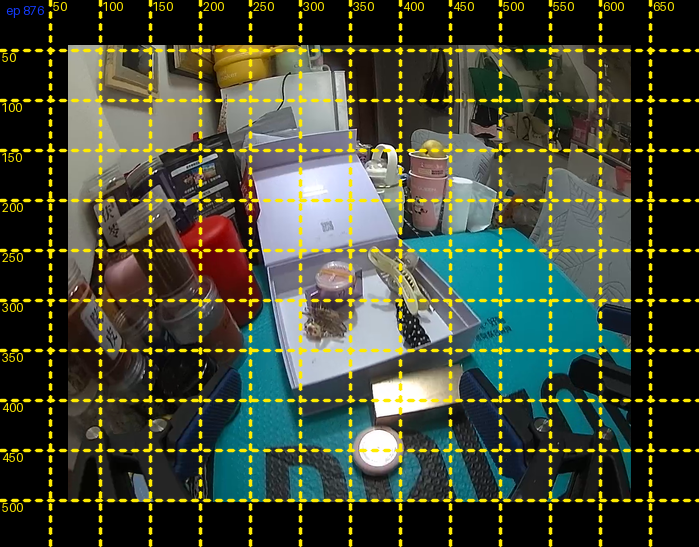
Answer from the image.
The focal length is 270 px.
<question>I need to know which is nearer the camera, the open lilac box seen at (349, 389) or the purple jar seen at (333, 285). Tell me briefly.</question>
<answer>I'd say the open lilac box.</answer>
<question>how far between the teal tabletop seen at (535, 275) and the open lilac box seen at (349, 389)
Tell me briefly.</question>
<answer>About 0.413 meters apart.</answer>
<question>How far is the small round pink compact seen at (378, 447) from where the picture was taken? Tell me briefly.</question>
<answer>It's roughly 0.205 meters from the lens.</answer>
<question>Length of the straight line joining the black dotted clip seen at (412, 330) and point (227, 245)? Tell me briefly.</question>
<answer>My estimate is 0.262 meters.</answer>
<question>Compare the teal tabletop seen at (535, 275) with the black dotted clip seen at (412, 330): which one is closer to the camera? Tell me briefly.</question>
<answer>It looks like the black dotted clip is nearer.</answer>
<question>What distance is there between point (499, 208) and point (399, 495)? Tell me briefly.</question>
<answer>Close to 2.262 meters.</answer>
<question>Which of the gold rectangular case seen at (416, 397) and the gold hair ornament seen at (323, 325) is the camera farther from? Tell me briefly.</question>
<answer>Probably the gold hair ornament.</answer>
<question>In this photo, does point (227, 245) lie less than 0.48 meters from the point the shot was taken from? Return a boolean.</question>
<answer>true</answer>
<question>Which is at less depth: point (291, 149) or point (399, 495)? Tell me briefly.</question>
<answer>It looks like point (399, 495) is nearer.</answer>
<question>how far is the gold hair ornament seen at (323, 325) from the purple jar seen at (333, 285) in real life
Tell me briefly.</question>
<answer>Estimated: 0.057 meters.</answer>
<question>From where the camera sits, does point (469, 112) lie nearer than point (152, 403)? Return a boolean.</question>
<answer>false</answer>
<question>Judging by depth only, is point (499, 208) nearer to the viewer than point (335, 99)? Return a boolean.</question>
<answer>false</answer>
